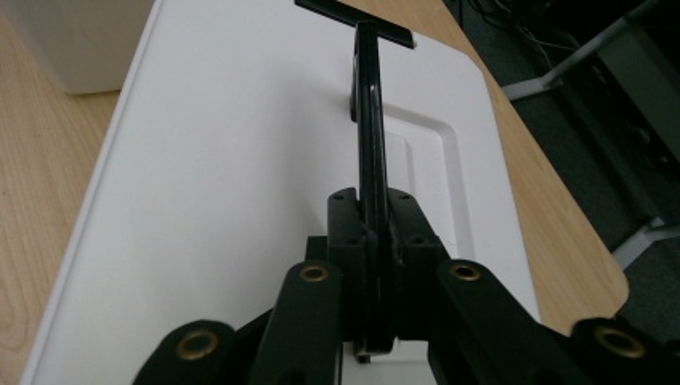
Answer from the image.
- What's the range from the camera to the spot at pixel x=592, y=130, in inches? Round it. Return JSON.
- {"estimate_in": 61}
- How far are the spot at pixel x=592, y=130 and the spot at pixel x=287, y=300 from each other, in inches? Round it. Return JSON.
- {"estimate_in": 75}
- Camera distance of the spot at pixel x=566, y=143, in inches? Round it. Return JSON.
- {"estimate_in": 57}
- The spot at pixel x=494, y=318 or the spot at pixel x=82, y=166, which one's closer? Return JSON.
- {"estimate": "spot at pixel x=494, y=318"}
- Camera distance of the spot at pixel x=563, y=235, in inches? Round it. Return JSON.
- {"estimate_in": 14}
